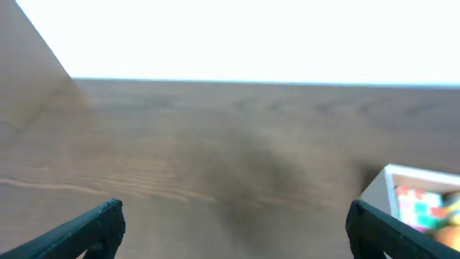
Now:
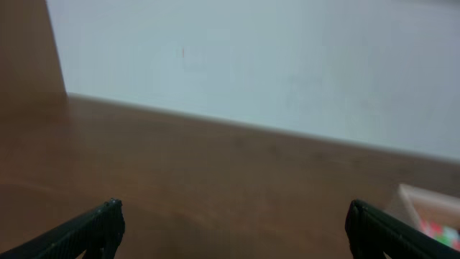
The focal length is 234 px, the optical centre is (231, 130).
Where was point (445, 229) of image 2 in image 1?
[428, 196]
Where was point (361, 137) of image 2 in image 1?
[371, 78]
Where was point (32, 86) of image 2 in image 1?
[37, 83]
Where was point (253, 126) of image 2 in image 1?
[255, 82]
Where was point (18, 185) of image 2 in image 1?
[64, 189]
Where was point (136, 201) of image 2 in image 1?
[157, 191]
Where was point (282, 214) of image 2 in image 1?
[282, 185]
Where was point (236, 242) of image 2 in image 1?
[242, 218]
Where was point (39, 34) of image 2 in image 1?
[17, 29]
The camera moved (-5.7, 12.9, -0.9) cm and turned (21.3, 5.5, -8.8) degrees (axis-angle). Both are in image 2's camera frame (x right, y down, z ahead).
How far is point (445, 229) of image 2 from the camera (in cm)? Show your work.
In image 1: (428, 196)
Lens distortion: small
Without the rotation = (428, 196) rotated by (-21.3, -5.5, 8.8) degrees = (409, 331)
Parallax in y = 331 - 229 = 102 px
Pixels from centre = 331 - 130 = 201 px
Depth = (focal length * move down - pixels from centre * move ahead) / parallax = (234 * 12.9 - 201 * (-0.9)) / 102 = (3018.6 - (-180.9)) / 102 = 3199.5 / 102 = 31.4 cm
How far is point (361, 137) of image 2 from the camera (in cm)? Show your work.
In image 1: (371, 78)
Lens distortion: small
Without the rotation = (371, 78) rotated by (-21.3, -5.5, 8.8) degrees = (342, 186)
Parallax in y = 186 - 137 = 49 px
Pixels from centre = 186 - 130 = 56 px
Depth = (focal length * move down - pixels from centre * move ahead) / parallax = (234 * 12.9 - 56 * (-0.9)) / 49 = (3018.6 - (-50.4)) / 49 = 3069 / 49 = 62.6 cm
